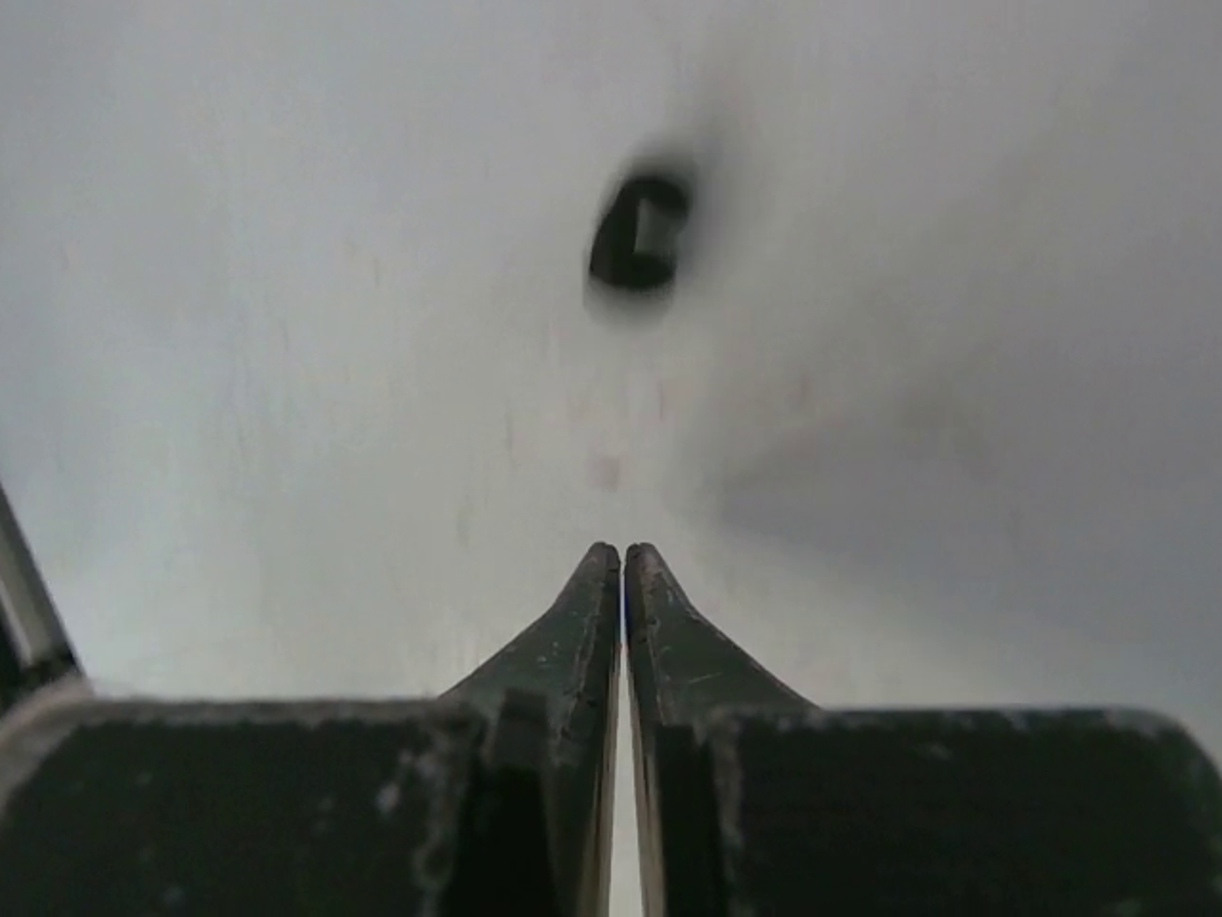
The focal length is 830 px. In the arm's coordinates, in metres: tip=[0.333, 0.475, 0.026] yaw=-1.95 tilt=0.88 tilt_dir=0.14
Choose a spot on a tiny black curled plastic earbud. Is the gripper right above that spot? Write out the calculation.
Tiny black curled plastic earbud: at (648, 214)
Spot straight below the gripper: (662, 539)
Offset right in the picture ≈ -0.001 m
Offset up in the picture ≈ 0.062 m
Picture right, in the arm's axes = (cos(yaw), sin(yaw)) = (cos(-1.95), sin(-1.95)) = (-0.370, -0.929)
Picture up, in the arm's axes = (-sin(yaw), cos(yaw)) = (0.929, -0.370)
Move = offset right · picture right + offset up · picture up = -0.001 · (-0.370, -0.929) + 0.062 · (0.929, -0.370) = (0.058, -0.022) m
New position = tip + move = (0.333, 0.475) + (0.058, -0.022) = (0.391, 0.453) m
Length of the move = √(0.058² + (-0.022)²) = 0.062 m
Lined up (within 0.02 m)? 0.062 ≥ 0.02, so no
